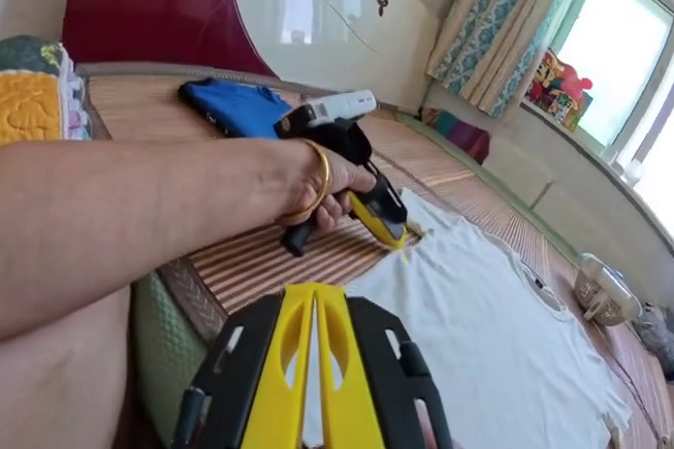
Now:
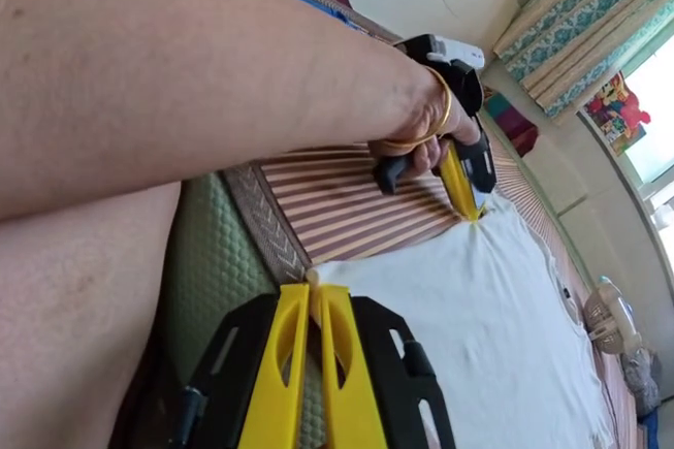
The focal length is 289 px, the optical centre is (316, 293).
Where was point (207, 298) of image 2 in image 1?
[160, 363]
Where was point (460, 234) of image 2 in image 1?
[389, 265]
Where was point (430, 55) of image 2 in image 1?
[311, 122]
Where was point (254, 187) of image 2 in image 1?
[183, 274]
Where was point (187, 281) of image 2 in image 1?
[146, 354]
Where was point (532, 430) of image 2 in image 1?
[508, 430]
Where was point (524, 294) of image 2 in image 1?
[479, 300]
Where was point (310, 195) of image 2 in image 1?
[232, 269]
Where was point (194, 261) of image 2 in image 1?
[148, 339]
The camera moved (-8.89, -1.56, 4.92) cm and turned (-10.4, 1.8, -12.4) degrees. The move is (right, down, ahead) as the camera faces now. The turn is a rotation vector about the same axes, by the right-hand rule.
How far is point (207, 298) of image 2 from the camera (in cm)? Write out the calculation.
Same point in image 1: (160, 363)
Lens distortion: too large to triangulate
Estimated depth: about 21.8 cm
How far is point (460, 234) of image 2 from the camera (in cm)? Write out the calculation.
Same point in image 1: (389, 265)
Lens distortion: too large to triangulate
Estimated depth: about 37.7 cm
